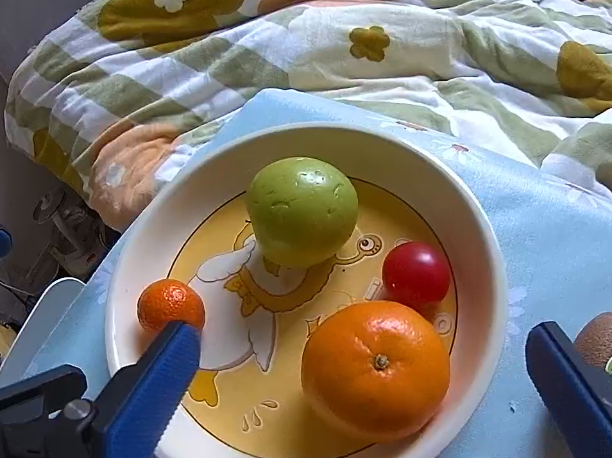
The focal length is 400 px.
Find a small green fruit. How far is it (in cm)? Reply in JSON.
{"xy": [302, 207], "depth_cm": 17.2}
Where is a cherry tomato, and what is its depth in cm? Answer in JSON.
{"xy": [416, 270], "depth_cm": 17.3}
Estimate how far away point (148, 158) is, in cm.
56.4
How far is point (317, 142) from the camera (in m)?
0.23
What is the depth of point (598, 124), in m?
0.38
